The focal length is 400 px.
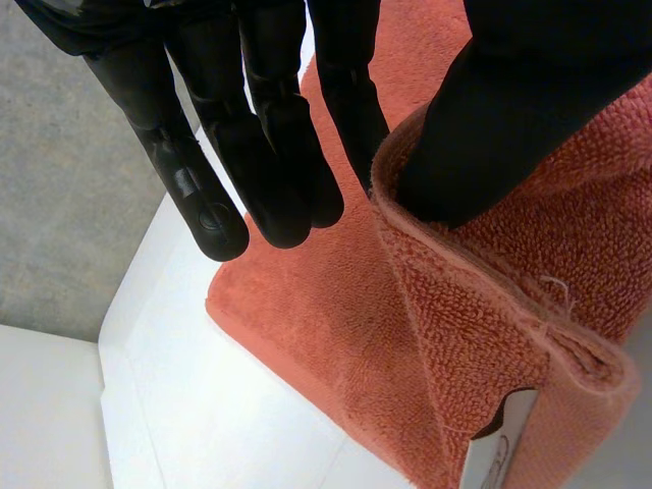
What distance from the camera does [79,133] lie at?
1.838ft

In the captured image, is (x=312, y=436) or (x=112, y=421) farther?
(x=112, y=421)

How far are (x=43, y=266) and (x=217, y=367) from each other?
42.4cm

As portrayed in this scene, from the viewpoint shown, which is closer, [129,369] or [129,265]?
[129,369]

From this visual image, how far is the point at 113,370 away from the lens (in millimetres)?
514

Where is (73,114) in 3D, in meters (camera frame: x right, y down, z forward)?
(-0.351, -0.185, 0.549)

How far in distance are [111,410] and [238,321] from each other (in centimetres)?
26.8

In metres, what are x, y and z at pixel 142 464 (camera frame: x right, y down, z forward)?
(-0.167, 0.195, 0.358)

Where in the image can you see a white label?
(499, 448)

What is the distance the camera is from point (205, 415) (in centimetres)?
31.2

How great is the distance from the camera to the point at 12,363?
0.499 meters

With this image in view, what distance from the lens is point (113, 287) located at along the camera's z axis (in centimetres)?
64.4

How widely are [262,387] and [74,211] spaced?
477 millimetres

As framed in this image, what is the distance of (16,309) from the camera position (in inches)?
22.84

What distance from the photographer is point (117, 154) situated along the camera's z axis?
0.592m

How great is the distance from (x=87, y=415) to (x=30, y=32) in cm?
48.0

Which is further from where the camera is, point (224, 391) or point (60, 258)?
point (60, 258)

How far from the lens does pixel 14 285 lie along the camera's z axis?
1.873 feet
